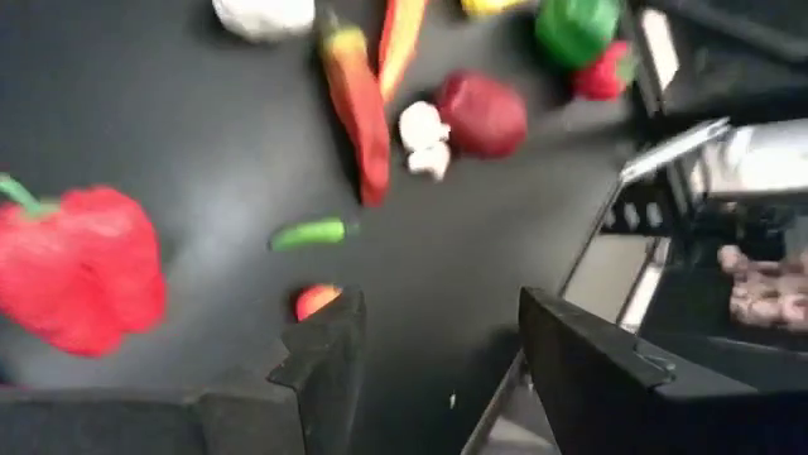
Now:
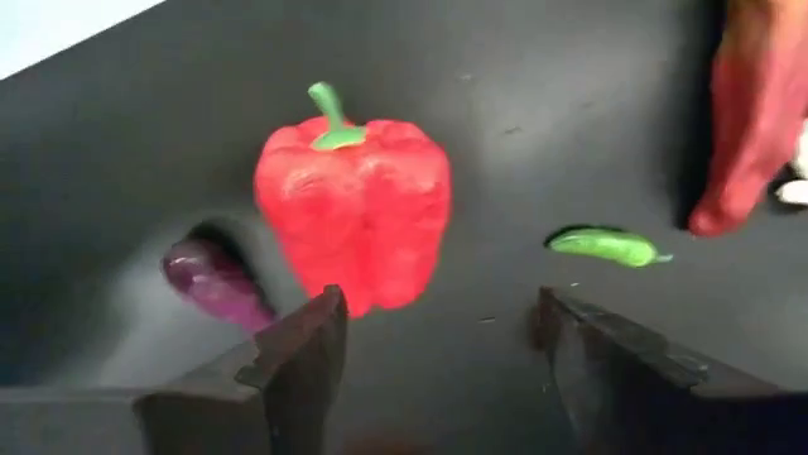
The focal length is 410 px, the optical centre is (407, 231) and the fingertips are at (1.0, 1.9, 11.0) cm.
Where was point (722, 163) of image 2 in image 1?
[359, 156]
